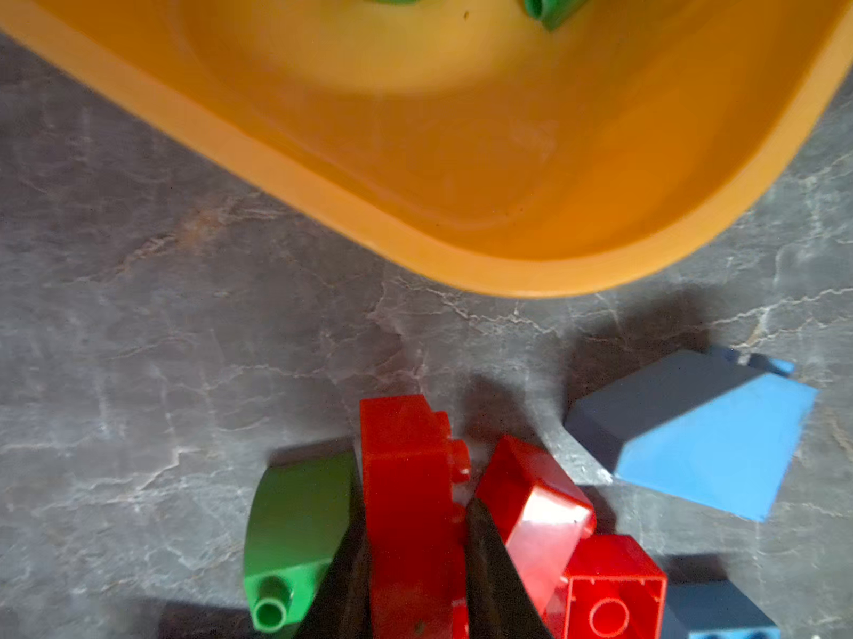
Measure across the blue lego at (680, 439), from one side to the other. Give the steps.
Physical size ~ 4.5 cm
Edge pixels: (665, 492), (707, 354)
Apparent size = sqrt((707 - 665)**2 + (492 - 354)**2) = 144 px
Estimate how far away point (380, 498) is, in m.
0.076
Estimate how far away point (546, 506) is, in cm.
9.9
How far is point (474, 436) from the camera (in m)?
0.129
